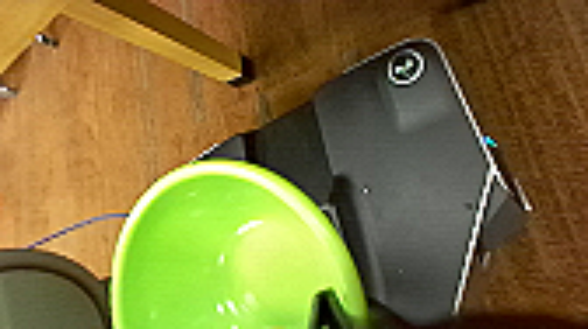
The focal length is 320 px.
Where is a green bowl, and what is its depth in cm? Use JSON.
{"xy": [232, 250], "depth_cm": 16.3}
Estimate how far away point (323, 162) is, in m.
0.57
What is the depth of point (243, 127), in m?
1.04
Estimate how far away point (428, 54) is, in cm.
46.1
